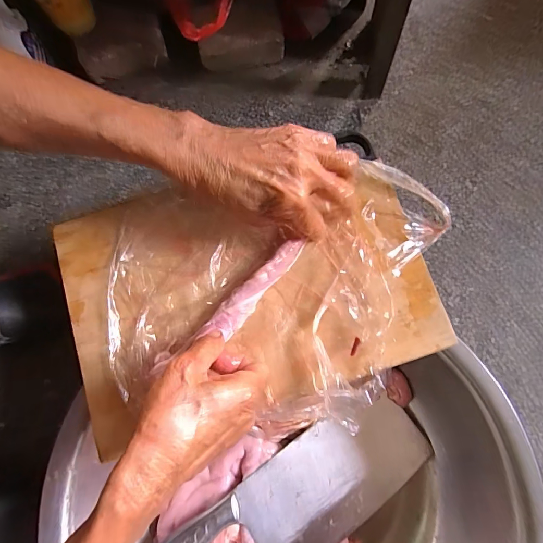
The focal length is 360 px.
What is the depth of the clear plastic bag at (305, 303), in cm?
33.0
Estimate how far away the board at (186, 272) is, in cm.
33.2
